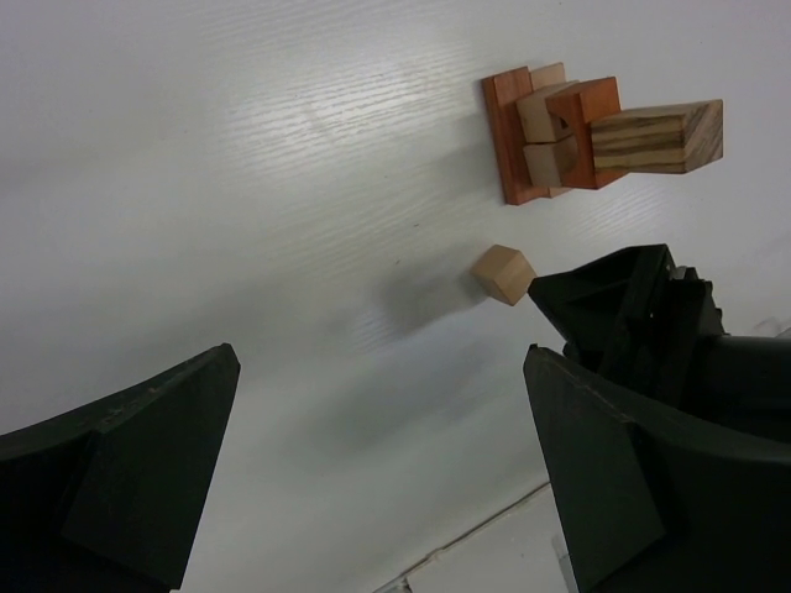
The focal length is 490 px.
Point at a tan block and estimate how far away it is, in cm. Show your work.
Location: (553, 159)
Edges: (549, 144), (558, 186)
Size in pixels = sqrt((558 - 549)^2 + (186 - 144)^2) = 43 px
Real size: about 2.8 cm
Distance from the camera = focal length * real size / size in pixels = 490 * 2.8 / 43 = 31.9 cm
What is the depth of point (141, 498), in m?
0.096
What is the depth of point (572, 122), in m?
0.286
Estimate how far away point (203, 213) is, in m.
0.274
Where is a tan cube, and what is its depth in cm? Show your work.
Location: (503, 272)
Edges: (485, 253), (524, 293)
Size in pixels = sqrt((524 - 485)^2 + (293 - 253)^2) = 56 px
Real size: about 4.0 cm
Distance from the camera = focal length * real size / size in pixels = 490 * 4.0 / 56 = 35.0 cm
